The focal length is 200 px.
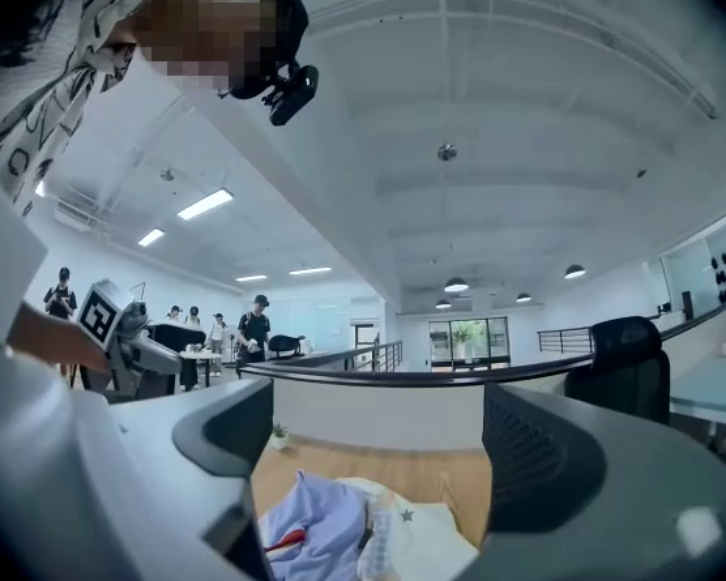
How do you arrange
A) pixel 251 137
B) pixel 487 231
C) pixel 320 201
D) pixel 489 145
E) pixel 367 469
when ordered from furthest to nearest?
pixel 487 231 → pixel 489 145 → pixel 320 201 → pixel 251 137 → pixel 367 469

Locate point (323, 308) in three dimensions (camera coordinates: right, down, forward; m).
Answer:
(-1.159, 0.530, 5.689)

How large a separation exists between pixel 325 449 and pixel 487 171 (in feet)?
12.257

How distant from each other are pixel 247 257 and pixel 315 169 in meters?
5.279

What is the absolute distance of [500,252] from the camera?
472.6cm

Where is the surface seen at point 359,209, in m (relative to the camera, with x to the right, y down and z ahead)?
(-0.049, -1.067, 2.497)

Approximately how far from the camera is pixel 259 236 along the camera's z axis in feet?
14.962

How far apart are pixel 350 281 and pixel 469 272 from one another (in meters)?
3.816

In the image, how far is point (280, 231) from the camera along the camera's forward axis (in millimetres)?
4397

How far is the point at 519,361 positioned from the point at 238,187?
332.90 inches

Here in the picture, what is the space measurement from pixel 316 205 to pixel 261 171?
49.6cm

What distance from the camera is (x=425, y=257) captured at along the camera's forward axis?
5.337m

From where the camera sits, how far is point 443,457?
50.7 cm

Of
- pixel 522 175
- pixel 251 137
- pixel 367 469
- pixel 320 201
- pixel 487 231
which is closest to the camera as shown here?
pixel 367 469

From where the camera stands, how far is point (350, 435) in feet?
2.168

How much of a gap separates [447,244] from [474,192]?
69.70 inches

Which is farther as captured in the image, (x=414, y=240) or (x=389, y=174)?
(x=414, y=240)

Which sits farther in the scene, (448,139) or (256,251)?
(256,251)

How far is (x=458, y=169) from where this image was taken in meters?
2.557

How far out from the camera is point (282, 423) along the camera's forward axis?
0.746 m

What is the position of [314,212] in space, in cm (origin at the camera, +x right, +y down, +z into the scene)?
(-40.9, -64.7, 155.8)

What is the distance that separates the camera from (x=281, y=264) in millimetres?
5893

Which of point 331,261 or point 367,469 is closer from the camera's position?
point 367,469
